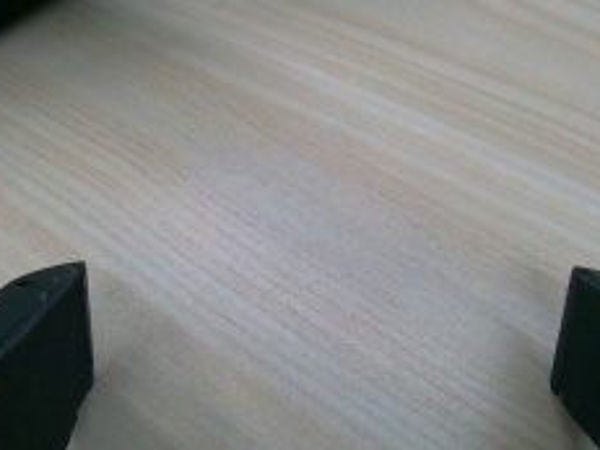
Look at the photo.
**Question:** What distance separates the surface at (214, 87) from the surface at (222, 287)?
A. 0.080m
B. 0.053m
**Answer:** B

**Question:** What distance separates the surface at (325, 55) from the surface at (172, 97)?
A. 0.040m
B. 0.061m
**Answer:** A

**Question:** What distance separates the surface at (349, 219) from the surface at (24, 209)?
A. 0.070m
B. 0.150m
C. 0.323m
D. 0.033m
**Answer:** A

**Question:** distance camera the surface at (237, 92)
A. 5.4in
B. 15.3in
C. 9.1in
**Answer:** A

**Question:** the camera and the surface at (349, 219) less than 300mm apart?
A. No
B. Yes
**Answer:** B

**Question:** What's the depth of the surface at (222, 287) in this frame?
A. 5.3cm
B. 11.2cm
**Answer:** B

